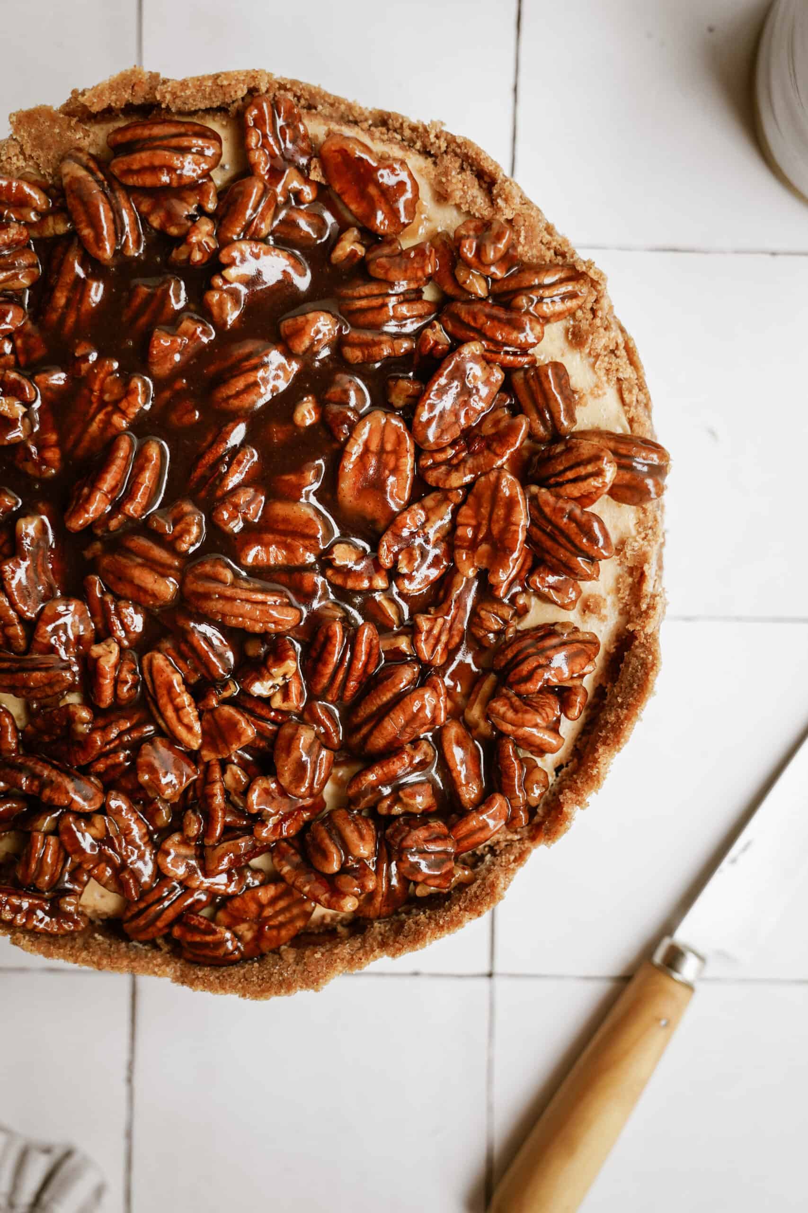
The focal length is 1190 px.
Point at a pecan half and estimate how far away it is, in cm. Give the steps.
Location: (492, 528)
Edge pixels: (491, 585), (501, 468)
Apparent size = √((501 - 491)² + (585 - 468)²) = 117 px
Physical size ≈ 3.0 cm
Distance = focal length × physical size / apparent size = 1190 × 3.0 / 117 = 30.5 cm
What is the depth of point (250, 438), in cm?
31.2
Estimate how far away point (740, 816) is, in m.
0.38
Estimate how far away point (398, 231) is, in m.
0.31
